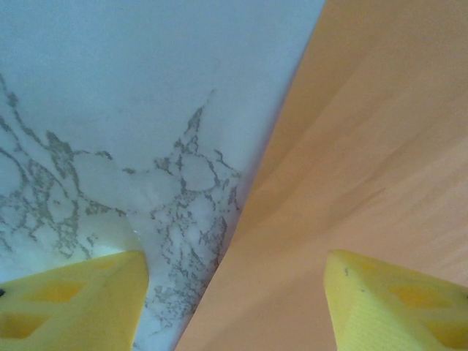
> Along the gripper's forward direction, how far do the fingertips have left to the paper located at (365, 147)? Answer in mm.
~12mm.
> What side-to-side motion aligns the claw with the paper located at (365, 147)? Answer in mm.
39mm right.
> Seen from my wrist camera, is the paper located at (365, 147) above or below my line, and how far? Answer in mm.
37mm up.
